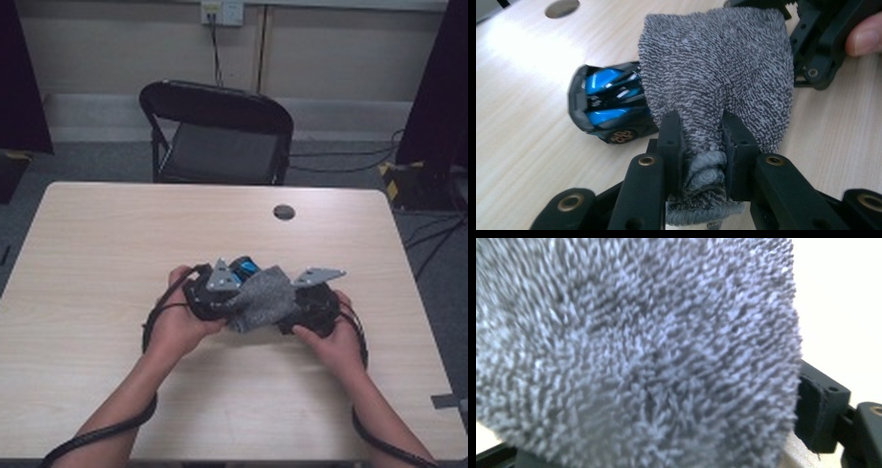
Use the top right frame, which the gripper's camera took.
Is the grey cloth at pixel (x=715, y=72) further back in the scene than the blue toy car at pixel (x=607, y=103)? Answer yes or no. No
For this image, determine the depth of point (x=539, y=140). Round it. Looks like 18 cm.
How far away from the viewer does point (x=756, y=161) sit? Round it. 7 cm from the camera.
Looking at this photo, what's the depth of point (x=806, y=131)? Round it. Depth: 16 cm.
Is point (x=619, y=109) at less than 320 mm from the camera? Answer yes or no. Yes
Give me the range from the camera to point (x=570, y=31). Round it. Around 26 cm.
